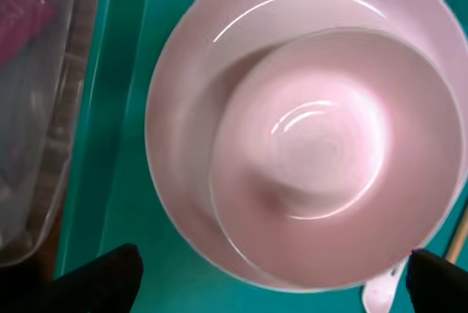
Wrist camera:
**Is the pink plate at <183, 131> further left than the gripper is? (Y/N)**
Y

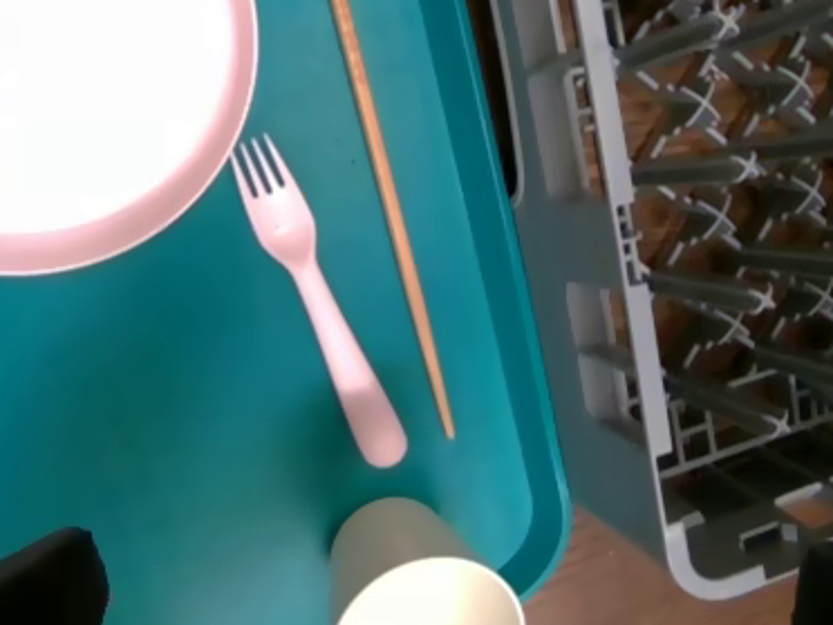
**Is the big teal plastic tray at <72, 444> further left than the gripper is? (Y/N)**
Y

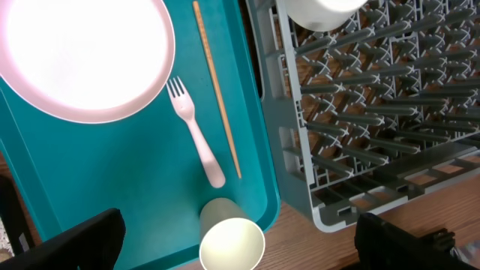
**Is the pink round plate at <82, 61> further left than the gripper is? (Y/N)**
Y

